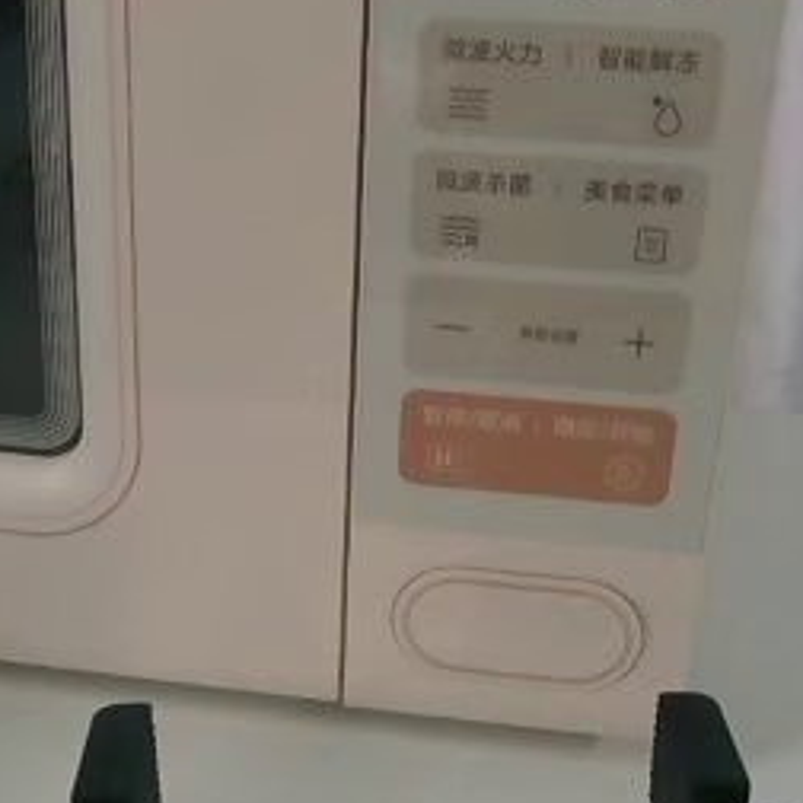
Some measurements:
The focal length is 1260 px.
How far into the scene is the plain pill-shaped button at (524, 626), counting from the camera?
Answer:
approx. 0.29 meters
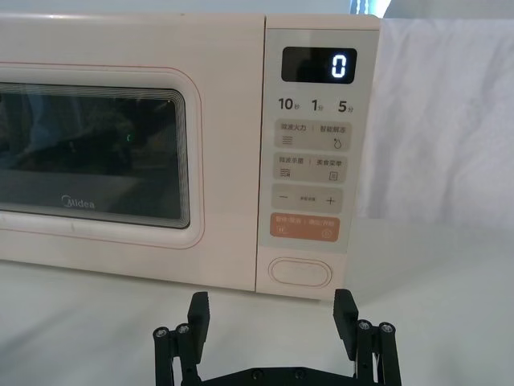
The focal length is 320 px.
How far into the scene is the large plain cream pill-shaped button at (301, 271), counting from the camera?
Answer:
approx. 0.29 meters
